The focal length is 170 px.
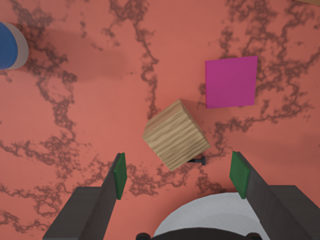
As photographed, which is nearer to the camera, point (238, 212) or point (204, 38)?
point (204, 38)

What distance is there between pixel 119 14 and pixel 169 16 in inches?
2.08

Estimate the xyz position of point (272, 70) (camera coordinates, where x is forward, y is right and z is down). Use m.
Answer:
(0.194, 0.127, -0.056)

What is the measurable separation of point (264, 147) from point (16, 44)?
30.9cm

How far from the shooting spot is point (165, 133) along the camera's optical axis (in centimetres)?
16.9

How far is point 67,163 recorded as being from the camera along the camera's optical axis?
242 mm

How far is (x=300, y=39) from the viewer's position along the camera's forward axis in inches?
7.22

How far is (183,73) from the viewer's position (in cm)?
19.8

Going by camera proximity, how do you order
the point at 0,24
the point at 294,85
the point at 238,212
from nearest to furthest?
1. the point at 0,24
2. the point at 294,85
3. the point at 238,212

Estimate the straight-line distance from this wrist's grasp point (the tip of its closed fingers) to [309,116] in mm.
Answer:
190

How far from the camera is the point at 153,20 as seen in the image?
182 mm

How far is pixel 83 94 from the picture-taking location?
0.210 metres

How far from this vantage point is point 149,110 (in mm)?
214

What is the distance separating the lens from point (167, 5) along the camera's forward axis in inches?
7.00

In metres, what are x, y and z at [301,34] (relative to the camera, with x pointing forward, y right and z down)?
(0.182, 0.149, -0.090)

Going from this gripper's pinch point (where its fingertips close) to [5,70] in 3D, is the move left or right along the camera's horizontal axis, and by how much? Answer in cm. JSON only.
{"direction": "left", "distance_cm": 19.7}

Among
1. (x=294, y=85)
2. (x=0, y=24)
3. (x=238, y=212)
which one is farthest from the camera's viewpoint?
(x=238, y=212)

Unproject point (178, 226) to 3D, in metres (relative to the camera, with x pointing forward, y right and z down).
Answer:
(0.257, 0.028, 0.158)

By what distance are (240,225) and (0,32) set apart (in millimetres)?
378

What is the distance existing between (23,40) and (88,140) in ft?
0.436

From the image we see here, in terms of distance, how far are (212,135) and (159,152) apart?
0.271ft

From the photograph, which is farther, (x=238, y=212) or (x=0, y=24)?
(x=238, y=212)

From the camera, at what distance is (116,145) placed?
0.231 metres

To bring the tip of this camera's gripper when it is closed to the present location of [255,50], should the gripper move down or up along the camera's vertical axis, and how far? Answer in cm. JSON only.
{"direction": "up", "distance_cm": 10.9}

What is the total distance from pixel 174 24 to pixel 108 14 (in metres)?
0.071

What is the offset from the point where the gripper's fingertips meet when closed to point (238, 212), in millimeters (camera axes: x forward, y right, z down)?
(125, 101, 104)

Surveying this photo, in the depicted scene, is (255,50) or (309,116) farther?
(309,116)
